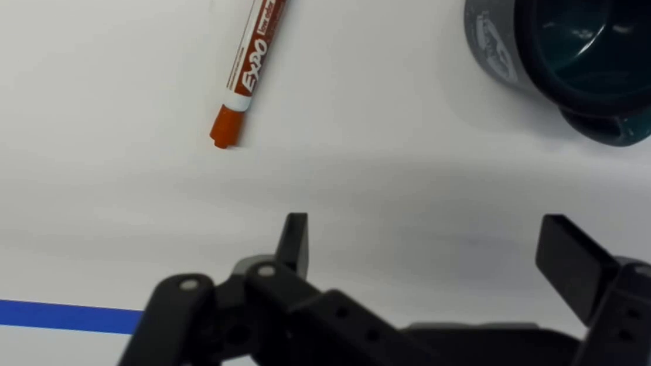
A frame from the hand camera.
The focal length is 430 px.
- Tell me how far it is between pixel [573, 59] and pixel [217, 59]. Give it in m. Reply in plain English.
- roughly 0.226 metres
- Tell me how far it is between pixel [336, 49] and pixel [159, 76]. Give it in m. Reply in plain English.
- roughly 0.116 metres
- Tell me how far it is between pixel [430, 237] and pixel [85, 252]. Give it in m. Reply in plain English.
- roughly 0.258 metres
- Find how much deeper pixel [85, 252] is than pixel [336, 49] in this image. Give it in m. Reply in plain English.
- Something like 0.048 metres.
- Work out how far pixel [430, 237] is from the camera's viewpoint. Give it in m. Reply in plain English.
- Maybe 0.325 metres.
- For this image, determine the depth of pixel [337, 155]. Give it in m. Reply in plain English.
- Pixel [337, 155] sits about 0.301 metres away.
